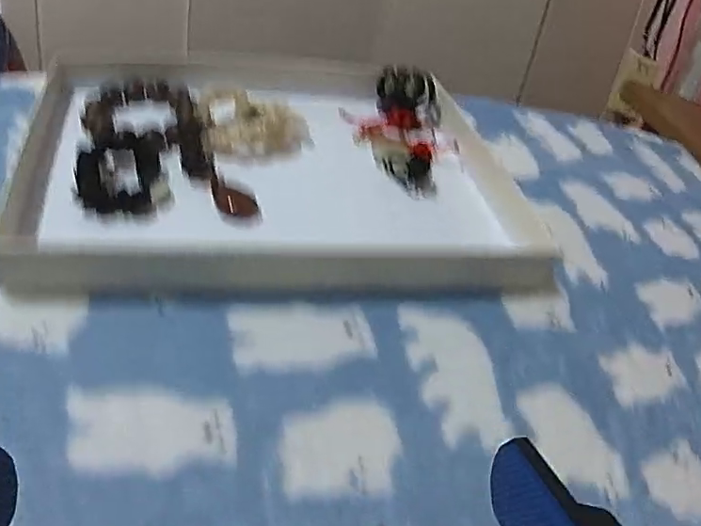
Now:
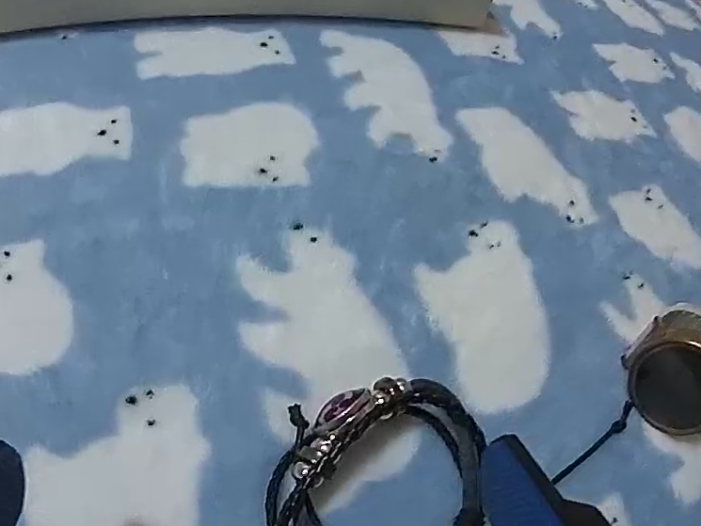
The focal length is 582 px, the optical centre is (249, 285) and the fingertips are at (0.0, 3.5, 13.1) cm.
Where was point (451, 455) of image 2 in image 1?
out of view
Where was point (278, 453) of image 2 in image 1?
out of view
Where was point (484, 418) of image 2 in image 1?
out of view
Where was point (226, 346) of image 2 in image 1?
out of view
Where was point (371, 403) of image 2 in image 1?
out of view
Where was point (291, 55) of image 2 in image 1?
[372, 342]
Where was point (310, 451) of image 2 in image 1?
out of view
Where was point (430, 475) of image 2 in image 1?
out of view
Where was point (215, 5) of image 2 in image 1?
[303, 284]
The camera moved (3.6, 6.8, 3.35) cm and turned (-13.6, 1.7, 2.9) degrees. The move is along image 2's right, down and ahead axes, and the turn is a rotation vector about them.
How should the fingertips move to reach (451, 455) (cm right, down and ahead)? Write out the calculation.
Match in image 1: out of view, so can't triangulate
Depth by eye ≈ 16.9 cm
Right of the camera ≈ 6.3 cm
Down from the camera ≈ 5.3 cm
Offset = (right, down, depth) - fingertips = (6.3, 5.3, 16.9) - (0.0, 3.5, 13.1) = (6.3, 1.8, 3.8) cm
Between the fingers? no
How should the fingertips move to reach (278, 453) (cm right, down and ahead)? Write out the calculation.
Match in image 1: out of view, so can't triangulate
Depth by eye ≈ 16.6 cm
Right of the camera = (x - centre x) × depth / focal length = (278 - 249) × 16.6 / 582 = 0.8 cm
Down from the camera = (y - centre y) × depth / focal length = (453 - 285) × 16.6 / 582 = 4.8 cm
Offset = (right, down, depth) - fingertips = (0.8, 4.8, 16.6) - (0.0, 3.5, 13.1) = (0.8, 1.3, 3.5) cm
Between the fingers? no
